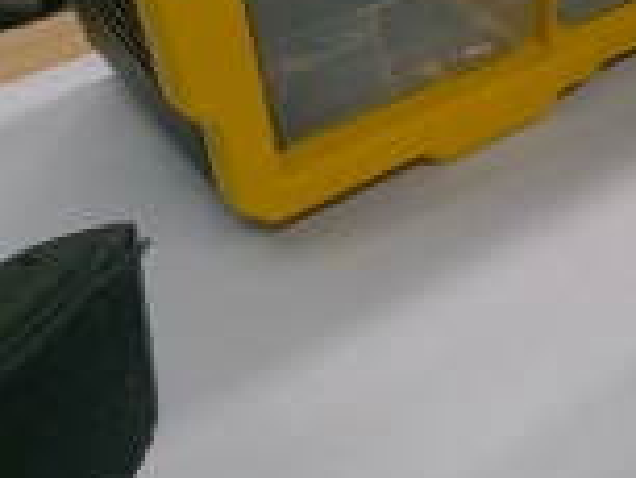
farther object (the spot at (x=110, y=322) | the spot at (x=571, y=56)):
The spot at (x=571, y=56)
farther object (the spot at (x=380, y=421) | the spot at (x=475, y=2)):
The spot at (x=475, y=2)
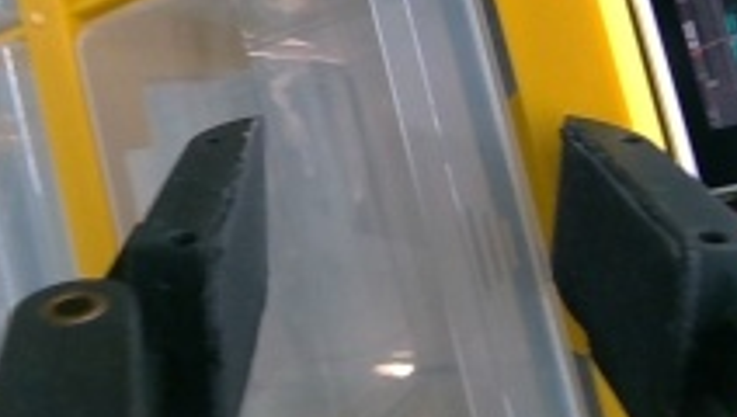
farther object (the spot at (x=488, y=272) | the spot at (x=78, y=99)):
The spot at (x=78, y=99)
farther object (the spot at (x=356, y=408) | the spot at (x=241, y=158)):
The spot at (x=356, y=408)
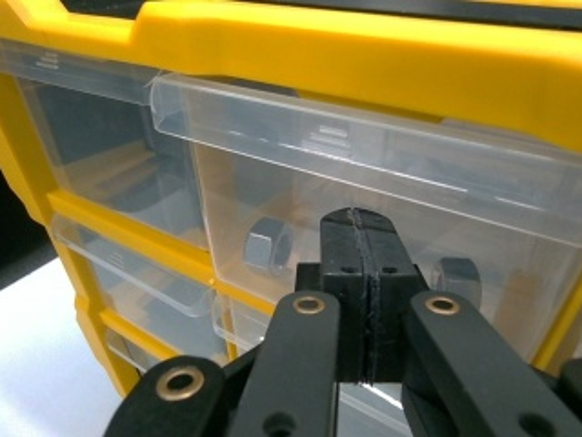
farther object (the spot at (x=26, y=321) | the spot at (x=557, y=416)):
The spot at (x=26, y=321)
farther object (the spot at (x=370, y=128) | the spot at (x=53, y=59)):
The spot at (x=53, y=59)
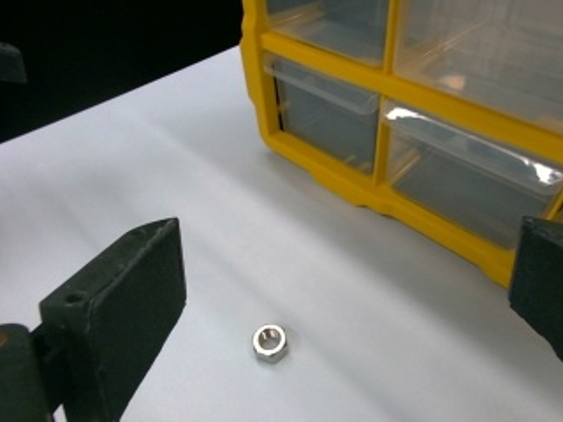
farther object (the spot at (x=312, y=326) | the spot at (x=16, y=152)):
The spot at (x=16, y=152)
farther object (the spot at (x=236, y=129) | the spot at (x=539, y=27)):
The spot at (x=236, y=129)
